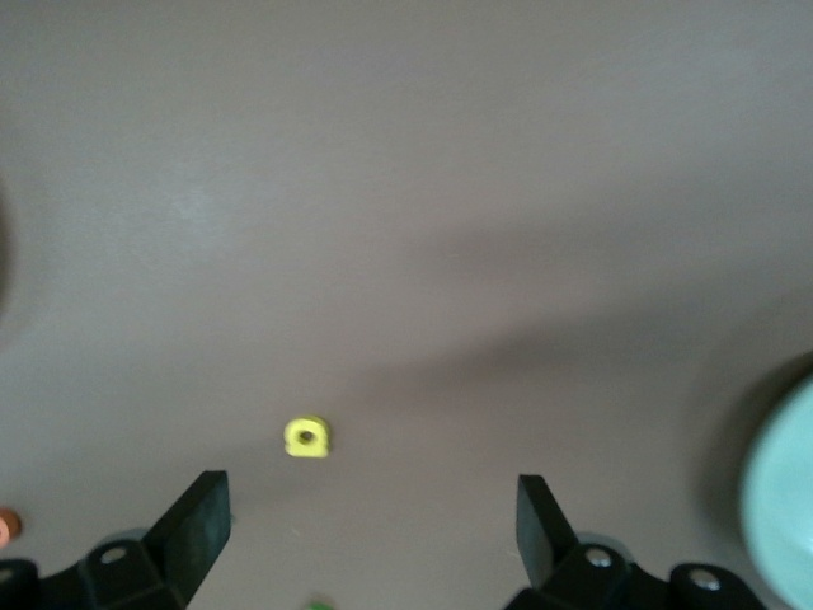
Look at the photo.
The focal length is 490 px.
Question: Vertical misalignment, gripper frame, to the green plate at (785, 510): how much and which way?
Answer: down 0.085 m

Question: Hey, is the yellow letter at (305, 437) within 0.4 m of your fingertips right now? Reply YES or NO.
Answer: YES

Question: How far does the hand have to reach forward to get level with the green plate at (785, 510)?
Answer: roughly 0.134 m

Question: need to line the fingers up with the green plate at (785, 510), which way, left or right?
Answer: right

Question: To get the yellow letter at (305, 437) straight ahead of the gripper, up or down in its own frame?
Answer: down

